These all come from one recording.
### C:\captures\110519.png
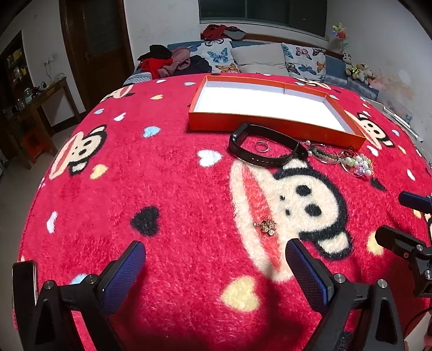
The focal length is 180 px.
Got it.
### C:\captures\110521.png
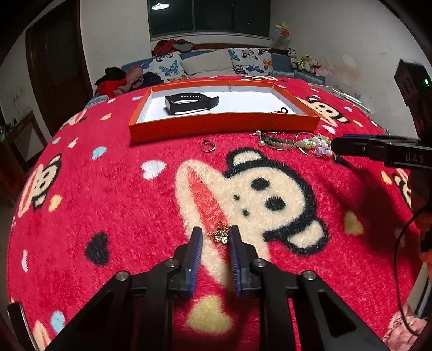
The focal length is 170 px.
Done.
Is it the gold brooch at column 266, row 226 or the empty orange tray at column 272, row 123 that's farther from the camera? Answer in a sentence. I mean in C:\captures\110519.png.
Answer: The empty orange tray is further away.
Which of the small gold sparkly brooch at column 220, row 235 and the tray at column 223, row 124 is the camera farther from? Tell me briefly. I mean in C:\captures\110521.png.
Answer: Farther: the tray
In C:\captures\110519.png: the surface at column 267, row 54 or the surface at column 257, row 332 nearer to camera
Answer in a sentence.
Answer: The surface at column 257, row 332 is closer.
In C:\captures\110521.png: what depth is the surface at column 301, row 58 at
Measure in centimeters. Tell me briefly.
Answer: Approximately 158.7 cm.
